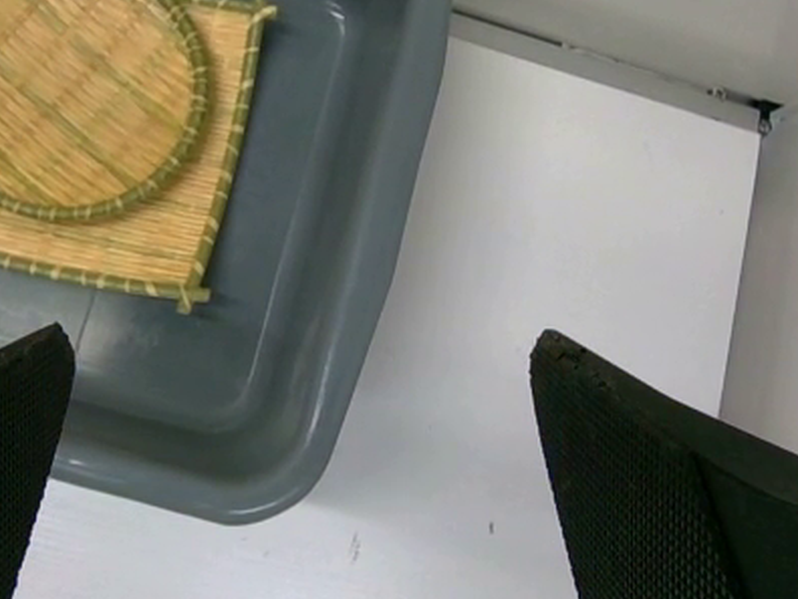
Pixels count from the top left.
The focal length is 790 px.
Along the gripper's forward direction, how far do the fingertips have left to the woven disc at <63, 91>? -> Roughly 31.4 centimeters ahead of the tips.
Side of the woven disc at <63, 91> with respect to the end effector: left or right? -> Pretty sure it's left.
